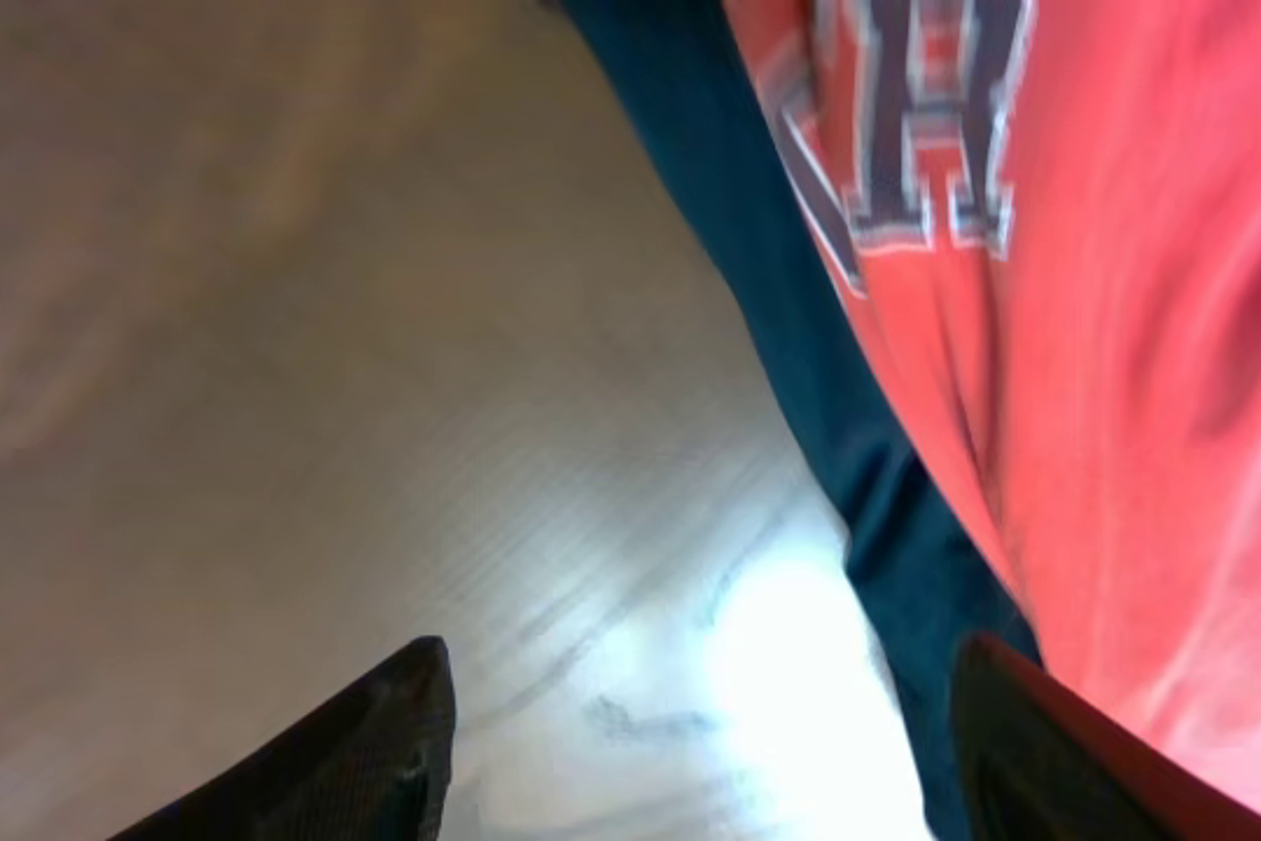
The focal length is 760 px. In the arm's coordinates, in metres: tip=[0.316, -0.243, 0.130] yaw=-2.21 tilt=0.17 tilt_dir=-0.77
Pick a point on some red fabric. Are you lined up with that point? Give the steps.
Red fabric: at (1166, 381)
Going straight down, the gripper lands at: (687, 416)
Gap right in the image: about 0.097 m
Gap up in the image: about 0.026 m
Image right, in the arm's axes = (cos(yaw), sin(yaw)) = (cos(-2.21), sin(-2.21)) = (-0.597, -0.803)
Image up, in the arm's axes = (-sin(yaw), cos(yaw)) = (0.803, -0.597)
Move = gap right * image right + gap up * image up = 0.097 * (-0.597, -0.803) + 0.026 * (0.803, -0.597) = (-0.037, -0.093) m
Target = tip + move = (0.316, -0.243) + (-0.037, -0.093) = (0.279, -0.336) m
Distance to move = sqrt((-0.037)^2 + (-0.093)^2) = 0.100 m
Lined up (within 0.02 m)? 0.100 >= 0.02, so no
